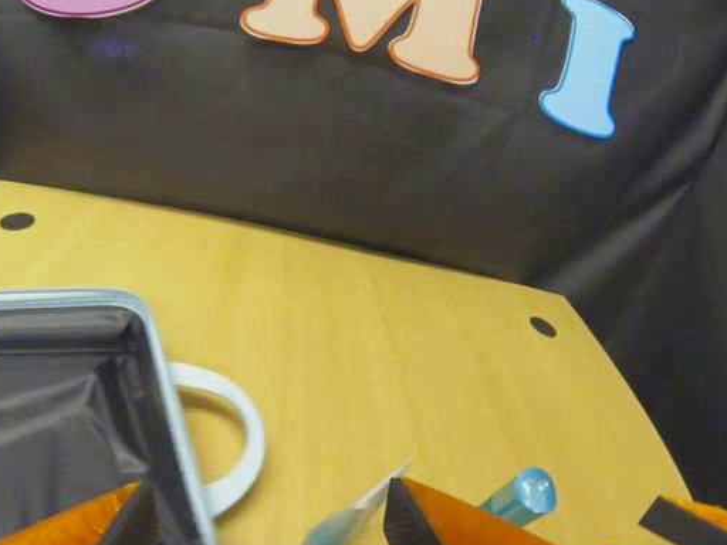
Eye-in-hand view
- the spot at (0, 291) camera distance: 30 centimetres.
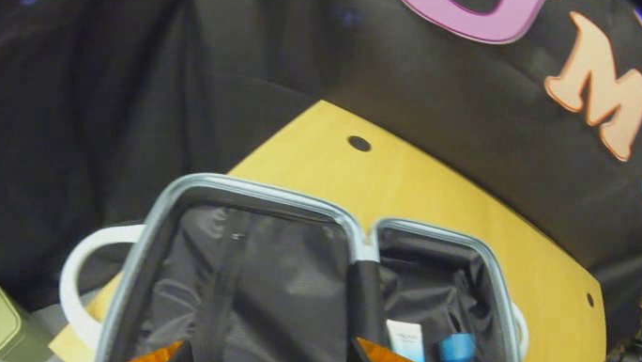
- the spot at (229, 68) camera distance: 72 centimetres.
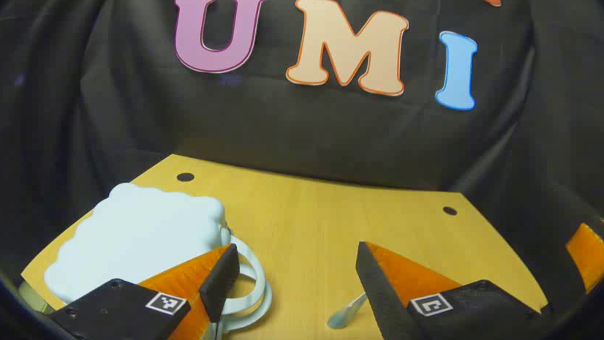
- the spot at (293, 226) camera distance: 50 centimetres.
